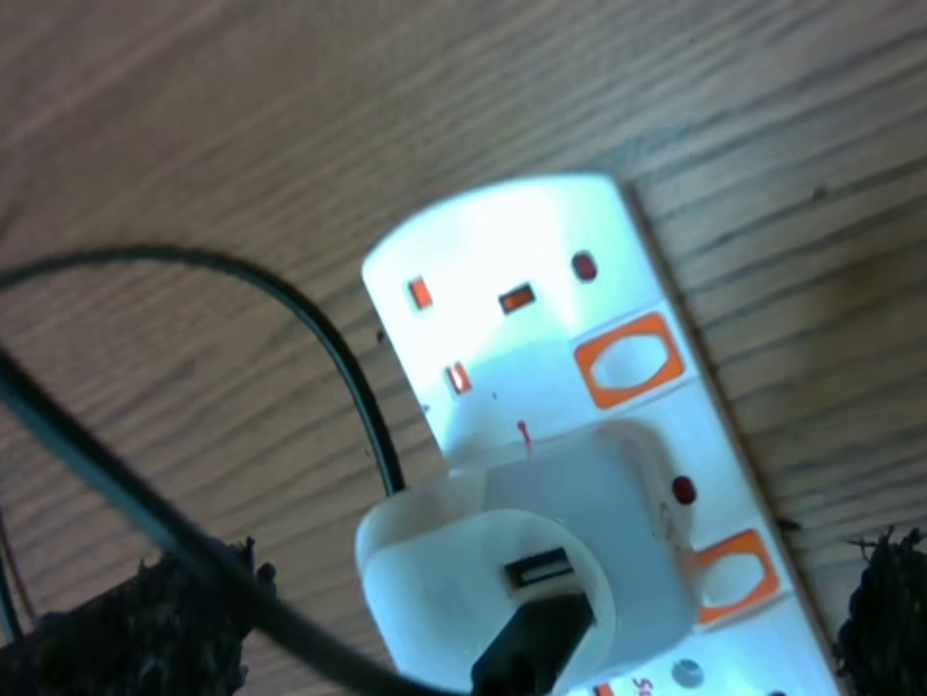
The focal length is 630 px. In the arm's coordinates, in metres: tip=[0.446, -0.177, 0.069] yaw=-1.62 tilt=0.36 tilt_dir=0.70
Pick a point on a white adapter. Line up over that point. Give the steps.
White adapter: pixel (530, 569)
Where the gripper would land: (583, 528)
Offset right in the image ≈ -0.011 m
Offset up in the image ≈ -0.010 m
Image right, in the arm's axes = (cos(yaw), sin(yaw)) = (cos(-1.62), sin(-1.62)) = (-0.049, -0.999)
Image up, in the arm's axes = (-sin(yaw), cos(yaw)) = (0.999, -0.049)
Move = offset right * image right + offset up * image up = -0.011 * (-0.049, -0.999) + (-0.010) * (0.999, -0.049) = (-0.009, 0.011) m
Goal = tip + move = (0.446, -0.177) + (-0.009, 0.011) = (0.437, -0.166) m
Length of the move = sqrt((-0.009)^2 + 0.011^2) = 0.014 m
Already lined up (within 0.02 m)? 0.014 < 0.02, so yes
